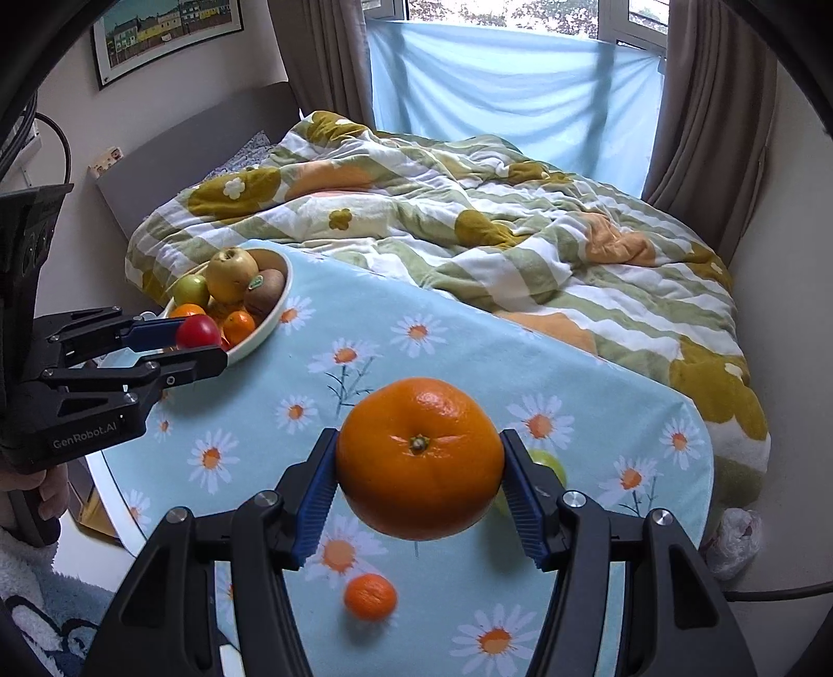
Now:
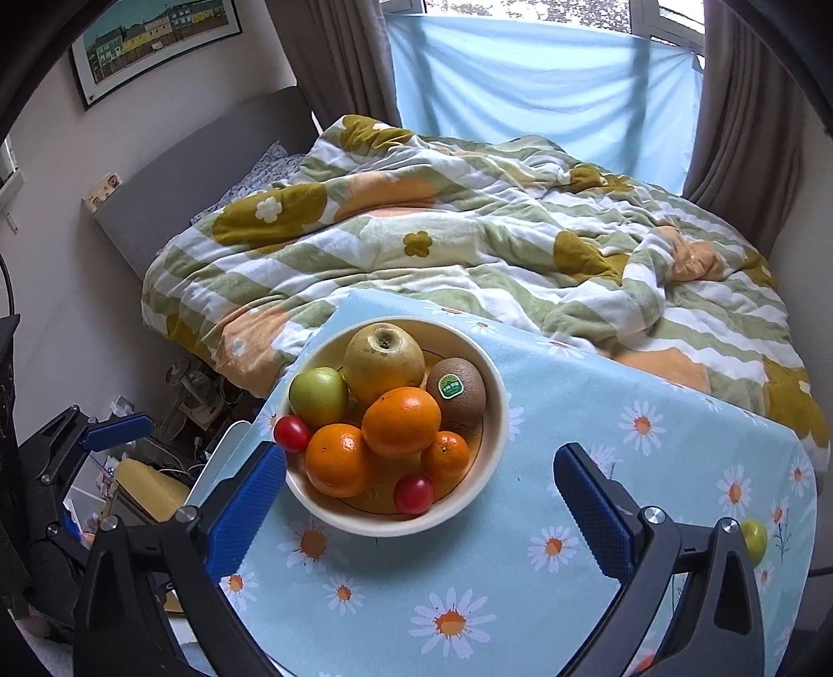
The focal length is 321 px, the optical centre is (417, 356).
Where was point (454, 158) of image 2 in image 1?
[392, 149]
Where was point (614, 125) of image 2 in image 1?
[574, 128]
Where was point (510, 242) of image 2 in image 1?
[418, 218]
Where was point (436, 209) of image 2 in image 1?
[368, 192]
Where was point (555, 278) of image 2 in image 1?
[453, 250]
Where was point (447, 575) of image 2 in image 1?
[221, 418]
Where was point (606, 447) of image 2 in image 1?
[370, 343]
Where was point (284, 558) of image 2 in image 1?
hidden
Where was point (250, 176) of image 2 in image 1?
[232, 160]
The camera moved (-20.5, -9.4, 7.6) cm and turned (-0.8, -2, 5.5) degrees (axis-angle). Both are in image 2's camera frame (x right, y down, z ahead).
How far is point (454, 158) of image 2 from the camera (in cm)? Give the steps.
In image 1: (392, 149)
Lens distortion: too large to triangulate
Depth by eye ≈ 72.8 cm
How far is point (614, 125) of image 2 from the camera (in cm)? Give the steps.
In image 1: (574, 128)
Lens distortion: too large to triangulate
Depth by eye ≈ 85.1 cm
